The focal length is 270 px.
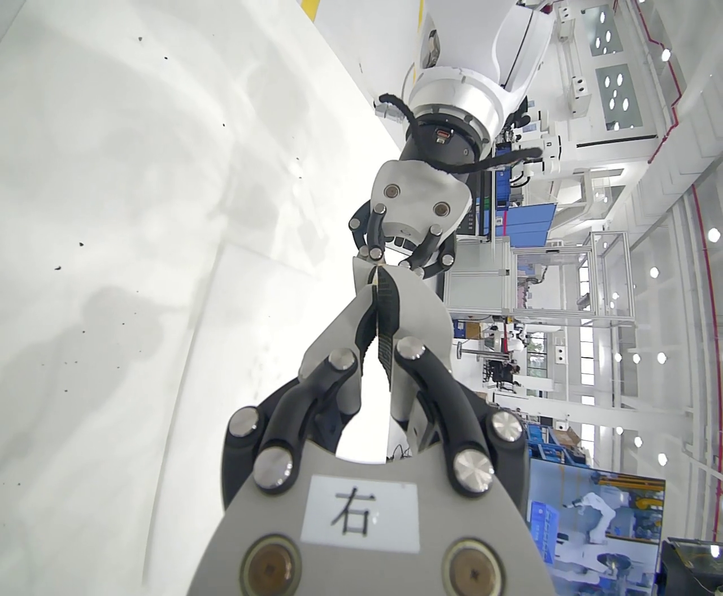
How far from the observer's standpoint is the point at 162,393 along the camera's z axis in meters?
0.20

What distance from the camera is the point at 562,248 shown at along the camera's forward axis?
9.560 feet

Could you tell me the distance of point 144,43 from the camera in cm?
18.8

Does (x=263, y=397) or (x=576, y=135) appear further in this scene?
(x=576, y=135)

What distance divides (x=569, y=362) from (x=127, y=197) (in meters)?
7.06

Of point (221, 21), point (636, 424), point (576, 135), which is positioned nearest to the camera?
point (221, 21)

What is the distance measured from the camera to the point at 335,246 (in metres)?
0.40

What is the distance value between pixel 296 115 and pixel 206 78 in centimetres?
11.8

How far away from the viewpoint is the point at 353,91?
0.44 metres

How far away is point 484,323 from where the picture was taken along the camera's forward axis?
3921mm

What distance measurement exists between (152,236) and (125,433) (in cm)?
15.1

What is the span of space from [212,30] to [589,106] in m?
7.22

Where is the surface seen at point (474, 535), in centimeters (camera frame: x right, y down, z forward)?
(2.2, 5.1, 5.1)

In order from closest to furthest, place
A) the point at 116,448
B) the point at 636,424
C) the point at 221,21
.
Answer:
1. the point at 116,448
2. the point at 221,21
3. the point at 636,424

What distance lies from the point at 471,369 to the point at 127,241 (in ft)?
20.72

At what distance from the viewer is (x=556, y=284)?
3119mm

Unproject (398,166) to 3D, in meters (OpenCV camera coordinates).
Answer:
(0.026, -0.095, 0.213)

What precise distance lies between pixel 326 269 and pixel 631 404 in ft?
23.23

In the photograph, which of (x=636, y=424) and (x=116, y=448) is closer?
(x=116, y=448)

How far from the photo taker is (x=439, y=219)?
212 millimetres

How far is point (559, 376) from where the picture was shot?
5.47 m

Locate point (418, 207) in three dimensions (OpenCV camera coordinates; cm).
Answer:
(4.1, -6.1, 21.2)

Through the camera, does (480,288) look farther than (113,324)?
Yes
